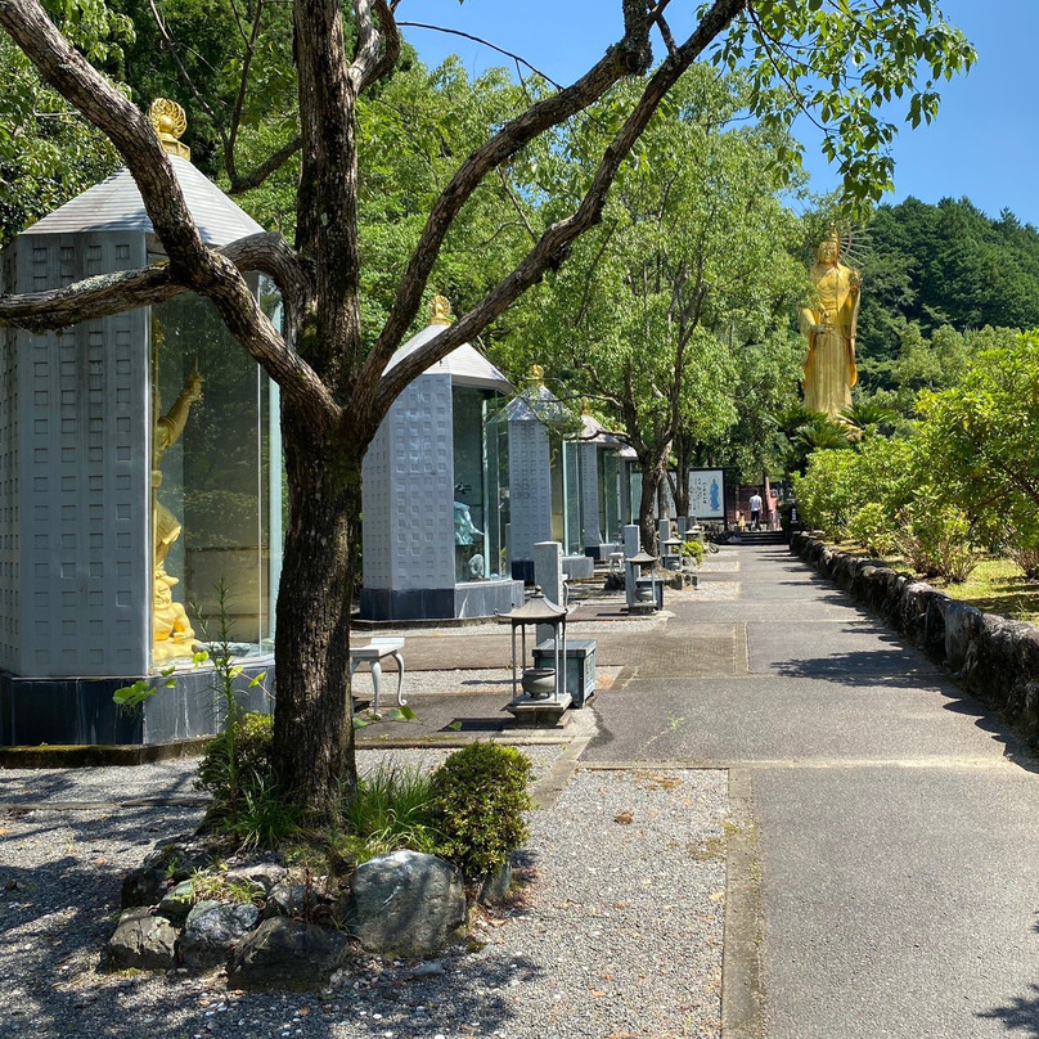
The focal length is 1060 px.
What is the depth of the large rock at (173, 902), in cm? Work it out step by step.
Endpoints: (191, 879), (167, 918)
Physical size ≈ 17.2 cm
Apparent size = √((191 - 167)² + (918 - 879)²) = 46 px
Depth = focal length × physical size / apparent size = 1060 × 17.2 / 46 = 396.3 cm
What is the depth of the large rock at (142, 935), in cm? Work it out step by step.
Endpoints: (109, 939), (177, 938)
Physical size ≈ 24.6 cm
Apparent size = √((177 - 109)² + (939 - 938)²) = 68 px
Depth = focal length × physical size / apparent size = 1060 × 24.6 / 68 = 383.5 cm
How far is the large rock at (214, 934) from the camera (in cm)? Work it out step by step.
Endpoints: (184, 927), (255, 927)
Physical size ≈ 26.1 cm
Apparent size = 255 - 184 = 71 px
Depth = focal length × physical size / apparent size = 1060 × 26.1 / 71 = 389.7 cm
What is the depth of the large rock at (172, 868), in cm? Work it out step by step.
Endpoints: (121, 906), (204, 845)
Physical size ≈ 40.5 cm
Apparent size = √((204 - 121)² + (906 - 845)²) = 103 px
Depth = focal length × physical size / apparent size = 1060 × 40.5 / 103 = 416.8 cm
